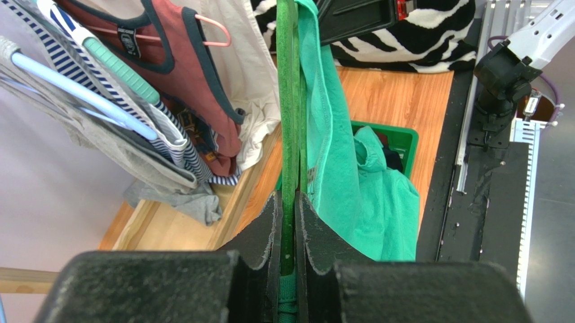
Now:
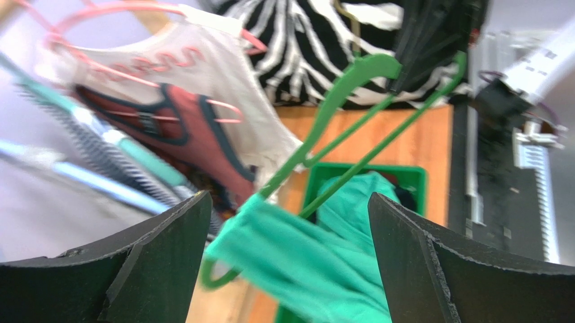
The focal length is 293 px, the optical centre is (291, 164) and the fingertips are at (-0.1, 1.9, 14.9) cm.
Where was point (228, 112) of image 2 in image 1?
[217, 33]
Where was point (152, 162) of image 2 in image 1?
[126, 74]
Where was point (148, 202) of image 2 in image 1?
[118, 112]
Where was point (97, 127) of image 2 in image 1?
[63, 20]
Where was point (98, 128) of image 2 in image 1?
[63, 22]
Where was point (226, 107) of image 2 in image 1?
[214, 25]
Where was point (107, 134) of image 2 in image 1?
[74, 32]
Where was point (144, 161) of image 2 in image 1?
[117, 69]
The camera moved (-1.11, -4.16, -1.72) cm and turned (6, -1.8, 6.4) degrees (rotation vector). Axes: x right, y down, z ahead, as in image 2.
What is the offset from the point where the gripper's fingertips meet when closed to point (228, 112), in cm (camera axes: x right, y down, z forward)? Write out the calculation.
Same point in image 1: (217, 33)
Lens distortion: small
Corrected for the turn = (217, 33) rotated by (-6, 1.8, -6.4) degrees = (218, 77)
Disparity in y = 77 - 112 = -35 px
Pixels from centre = 77 - 164 = -87 px
Depth = (focal length · move down - pixels from centre · move ahead) / disparity = (293 · (-4.16) - (-87) · (-1.72)) / (-35) = (-1218.88 - 149.64) / (-35) = -1368.52 / (-35) = 39.1 cm
Right of the camera = (x - centre x) · depth / focal length = (228 - 291) · 39.1 / 293 = -8.4 cm
Down from the camera = (y - centre y) · depth / focal length = (112 - 164) · 39.1 / 293 = -6.9 cm
Offset = (right, down, depth) - fingertips = (-8.4, -6.9, 39.1) - (-0.1, 1.9, 14.9) = (-8.3, -8.8, 24.2) cm
If I closed now, would that point be between the fingertips? no
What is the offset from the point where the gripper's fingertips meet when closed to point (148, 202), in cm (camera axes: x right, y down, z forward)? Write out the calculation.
Same point in image 1: (118, 112)
Lens distortion: small
Corrected for the turn = (118, 112) rotated by (-6, 1.8, -6.4) degrees = (129, 162)
Disparity in y = 162 - 202 = -40 px
Pixels from centre = 162 - 164 = -2 px
Depth = (focal length · move down - pixels from centre · move ahead) / disparity = (293 · (-4.16) - (-2) · (-1.72)) / (-40) = (-1218.88 - 3.44) / (-40) = -1222.32 / (-40) = 30.6 cm
Right of the camera = (x - centre x) · depth / focal length = (148 - 291) · 30.6 / 293 = -14.9 cm
Down from the camera = (y - centre y) · depth / focal length = (202 - 164) · 30.6 / 293 = 4.0 cm
Offset = (right, down, depth) - fingertips = (-14.9, 4.0, 30.6) - (-0.1, 1.9, 14.9) = (-14.8, 2.1, 15.7) cm
If I closed now, would that point be between the fingertips? no
